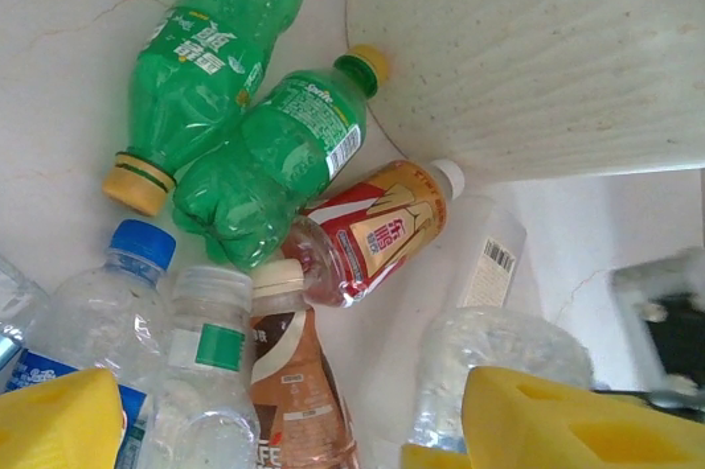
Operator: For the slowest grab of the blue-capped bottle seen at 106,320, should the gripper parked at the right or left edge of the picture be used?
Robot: right
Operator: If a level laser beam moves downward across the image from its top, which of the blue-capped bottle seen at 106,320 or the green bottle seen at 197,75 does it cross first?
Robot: the green bottle
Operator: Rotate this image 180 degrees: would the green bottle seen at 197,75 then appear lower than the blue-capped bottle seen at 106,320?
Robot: yes
